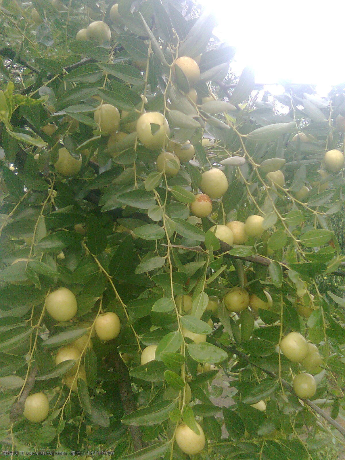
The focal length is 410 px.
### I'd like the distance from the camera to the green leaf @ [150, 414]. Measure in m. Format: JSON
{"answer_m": 0.342}

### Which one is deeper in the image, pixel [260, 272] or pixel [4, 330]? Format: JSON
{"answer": "pixel [260, 272]"}

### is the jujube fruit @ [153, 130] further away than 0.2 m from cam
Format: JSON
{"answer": true}

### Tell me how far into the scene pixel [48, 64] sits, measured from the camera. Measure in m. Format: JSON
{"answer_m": 0.421}

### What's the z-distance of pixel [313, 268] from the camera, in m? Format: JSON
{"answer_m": 0.368}

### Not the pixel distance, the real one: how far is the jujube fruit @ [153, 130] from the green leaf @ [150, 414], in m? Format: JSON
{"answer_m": 0.238}

